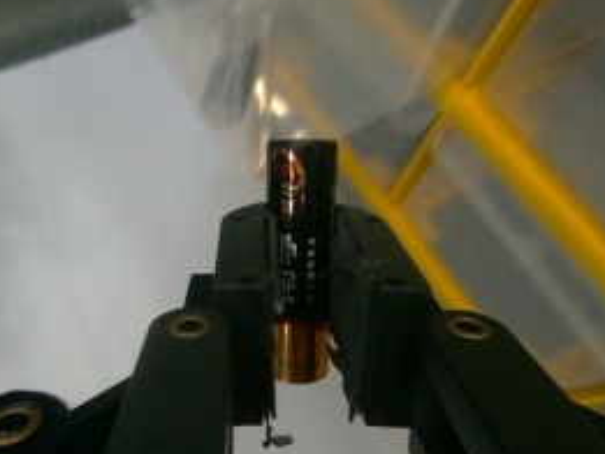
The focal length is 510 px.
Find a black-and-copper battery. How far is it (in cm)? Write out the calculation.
Location: (300, 158)
Edges: (302, 140), (302, 383)
Size in pixels = 383 - 140 = 243 px
True size ≈ 4.4 cm
Distance = focal length × true size / size in pixels = 510 × 4.4 / 243 = 9.2 cm
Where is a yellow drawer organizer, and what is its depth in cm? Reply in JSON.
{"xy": [515, 72], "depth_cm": 17.2}
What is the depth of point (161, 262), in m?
0.38
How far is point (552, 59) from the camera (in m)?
0.16
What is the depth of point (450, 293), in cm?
25.8
